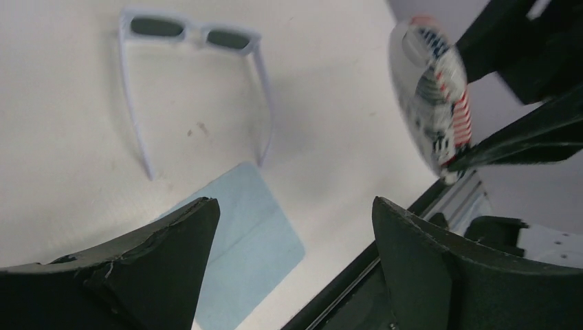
Compared with the fingertips, the light blue cloth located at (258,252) sits off to the side by 4 cm to the left.
Projected onto the approach axis, the distance from the fingertips to the light blue cloth comes to 6 cm.
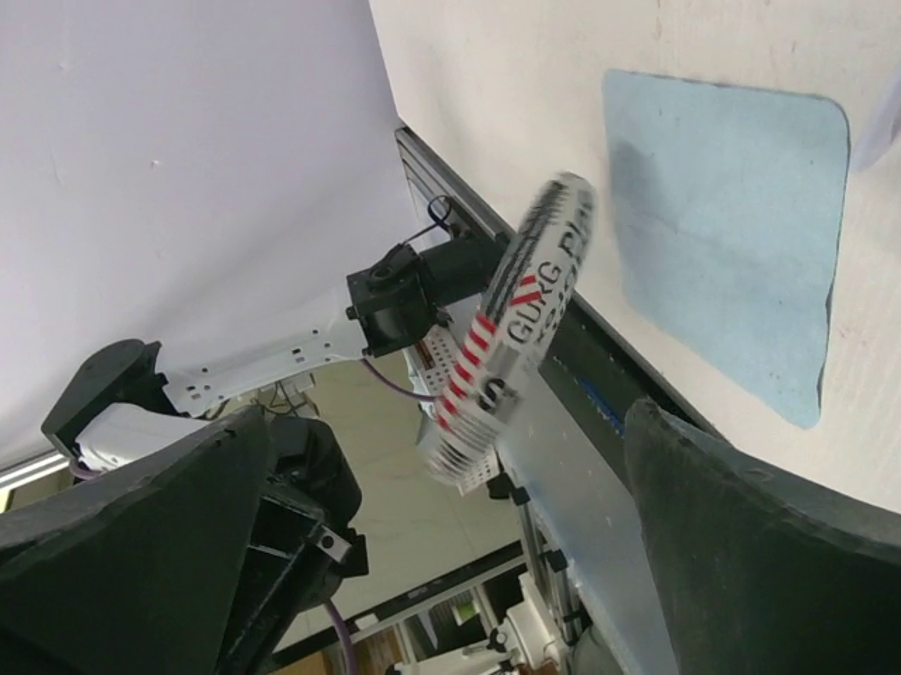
Compared with the fingertips, the light blue cloth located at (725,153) sits off to the side by 11 cm to the right.
Projected onto the approach axis, the distance from the fingertips to the light blue cloth comes to 12 cm.
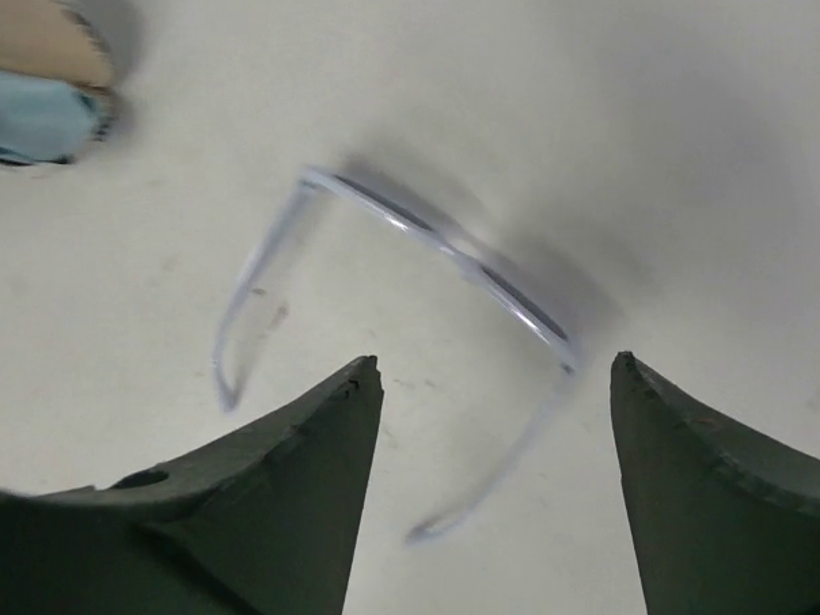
Compared with the fingertips, the light blue cloth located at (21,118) sits off to the side by 23 cm to the left.
Projected onto the approach axis, the distance from the fingertips to the light blue cloth comes to 17 cm.
